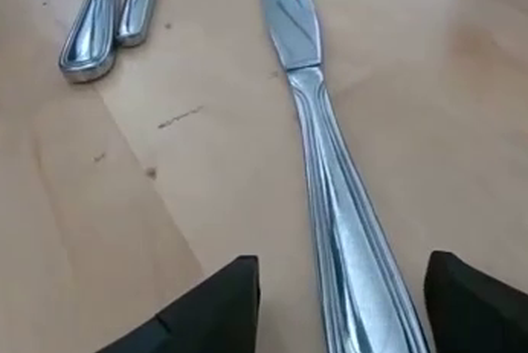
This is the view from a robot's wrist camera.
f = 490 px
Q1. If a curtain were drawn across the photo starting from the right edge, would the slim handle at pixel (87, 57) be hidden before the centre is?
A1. No

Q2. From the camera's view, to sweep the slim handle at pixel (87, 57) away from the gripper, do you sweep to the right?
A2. No

